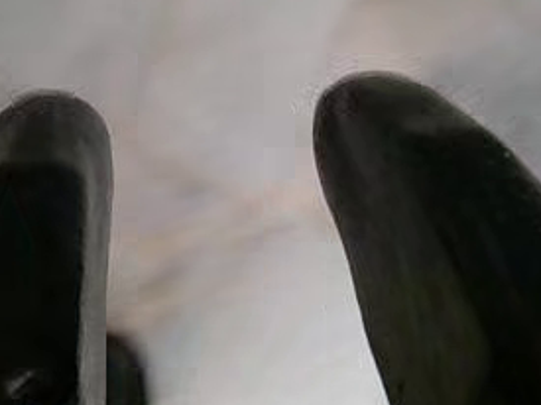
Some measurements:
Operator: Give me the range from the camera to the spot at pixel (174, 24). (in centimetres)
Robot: I'd estimate 68.4 cm.
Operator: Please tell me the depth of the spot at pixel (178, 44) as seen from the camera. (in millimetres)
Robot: It's 682 mm away.
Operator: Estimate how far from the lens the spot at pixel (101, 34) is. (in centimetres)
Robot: Depth: 68.7 cm.
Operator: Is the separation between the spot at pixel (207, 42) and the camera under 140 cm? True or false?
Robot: True.
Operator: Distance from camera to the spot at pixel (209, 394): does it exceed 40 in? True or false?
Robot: False.
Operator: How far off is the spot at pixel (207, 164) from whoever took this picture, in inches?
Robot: Roughly 26.5 in from the viewpoint.
